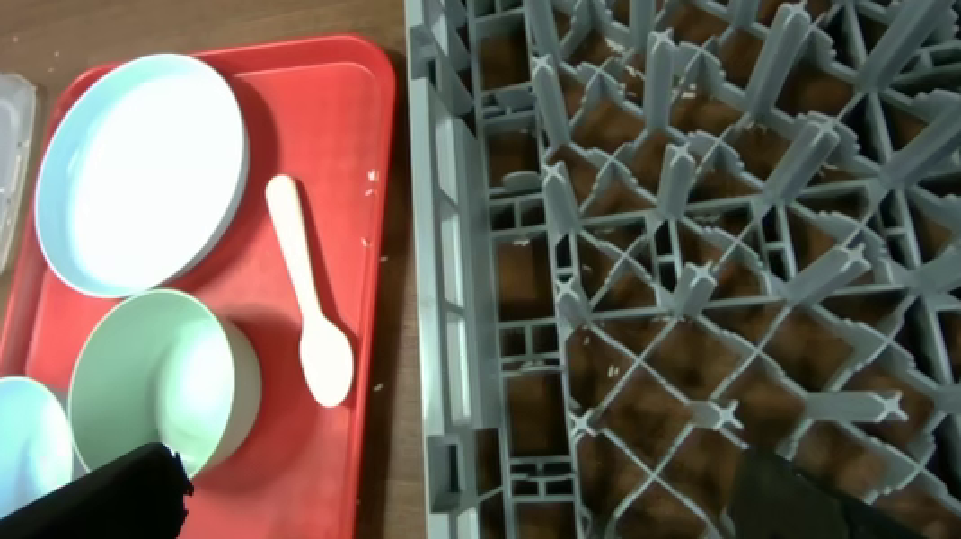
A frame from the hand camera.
Input: If the centre marker had to be moved to sit on the light blue bowl seen at 146,157, should the marker go left or right?
Output: left
Input: If the two vertical halves of the frame changed places, would the white spoon seen at 326,349 be found to the left of the centre line?
Output: no
Input: What sign is the spoon handle seen at 282,196's horizontal offset from centre if rightward counts as positive, negative or positive?
Output: negative
Input: If the arm reached for the image centre instead of the white spoon seen at 326,349, which way would it be off from the white spoon seen at 326,349, left or right?
Output: right
Input: Which side should I shove the grey rack seen at 848,61 from, left or right, so it slides out of the frame across the closer side edge?
Output: left
Input: With the picture turned half a revolution, where would the spoon handle seen at 282,196 lie relative to the gripper, right or left?
Output: right
